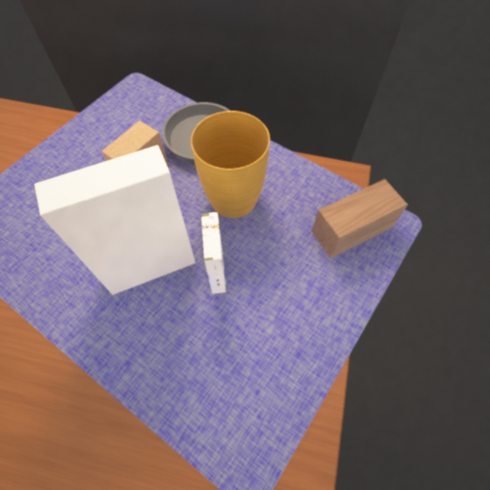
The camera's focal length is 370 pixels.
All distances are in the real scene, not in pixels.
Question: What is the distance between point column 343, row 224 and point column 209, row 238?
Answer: Approx. 6.9 inches.

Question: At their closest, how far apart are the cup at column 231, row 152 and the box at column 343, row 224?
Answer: Approx. 3.2 inches.

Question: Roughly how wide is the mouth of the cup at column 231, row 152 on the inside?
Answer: Approx. 3.7 inches.

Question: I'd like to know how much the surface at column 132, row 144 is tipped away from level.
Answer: Approx. 0 deg.

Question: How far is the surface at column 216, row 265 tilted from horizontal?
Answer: Approx. 90 deg.

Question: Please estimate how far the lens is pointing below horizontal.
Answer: Approx. 62 deg.

